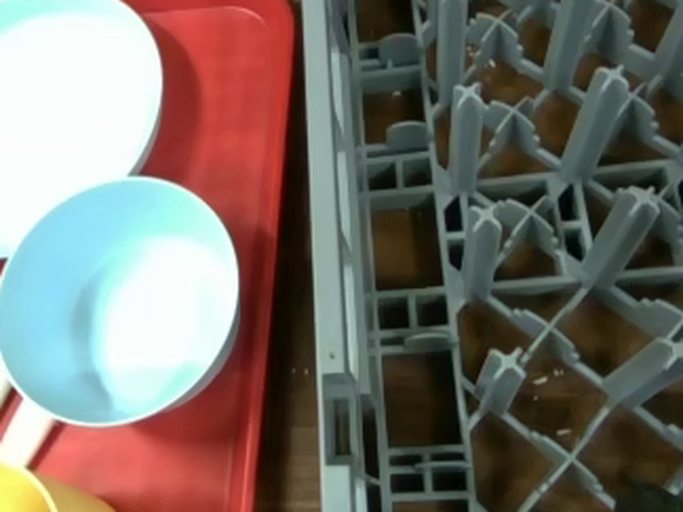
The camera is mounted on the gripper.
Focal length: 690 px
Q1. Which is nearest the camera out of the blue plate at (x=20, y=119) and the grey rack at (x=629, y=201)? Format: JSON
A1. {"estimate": "grey rack"}

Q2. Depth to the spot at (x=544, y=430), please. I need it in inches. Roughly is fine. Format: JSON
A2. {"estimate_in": 12}

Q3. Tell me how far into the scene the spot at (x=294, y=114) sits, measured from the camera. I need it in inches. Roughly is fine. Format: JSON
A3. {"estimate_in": 15}

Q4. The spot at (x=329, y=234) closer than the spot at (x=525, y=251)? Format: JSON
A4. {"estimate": true}

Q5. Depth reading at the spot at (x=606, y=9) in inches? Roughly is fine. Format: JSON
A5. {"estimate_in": 13}

